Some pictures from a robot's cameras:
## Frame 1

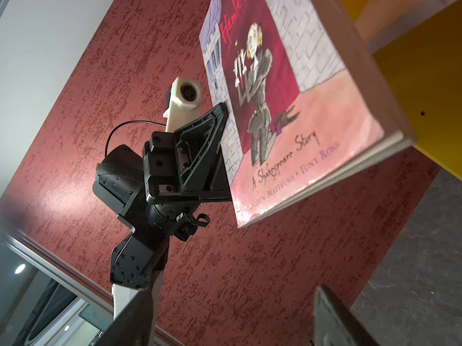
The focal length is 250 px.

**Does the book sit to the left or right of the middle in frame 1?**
right

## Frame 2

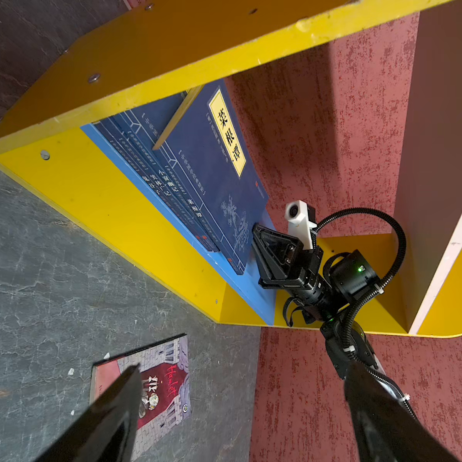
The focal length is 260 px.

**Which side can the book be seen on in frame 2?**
left

